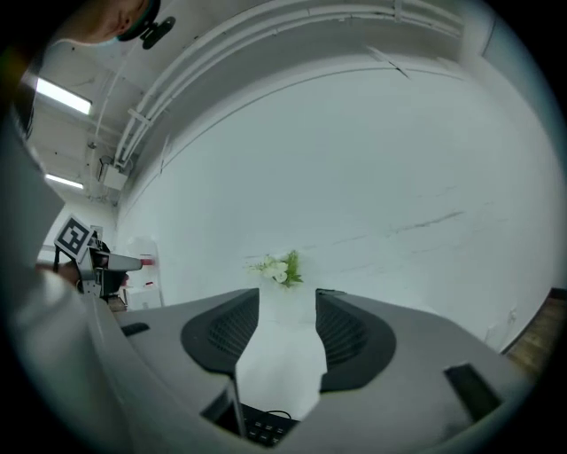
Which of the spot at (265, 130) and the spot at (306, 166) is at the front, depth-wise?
Pretty sure it's the spot at (306, 166).
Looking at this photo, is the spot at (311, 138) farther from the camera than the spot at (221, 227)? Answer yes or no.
no
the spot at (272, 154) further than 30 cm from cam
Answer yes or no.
yes
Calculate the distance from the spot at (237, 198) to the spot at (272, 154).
roughly 29.5 cm
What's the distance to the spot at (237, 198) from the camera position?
It's roughly 69.0 cm from the lens.
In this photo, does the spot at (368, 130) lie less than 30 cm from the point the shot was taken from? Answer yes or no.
no
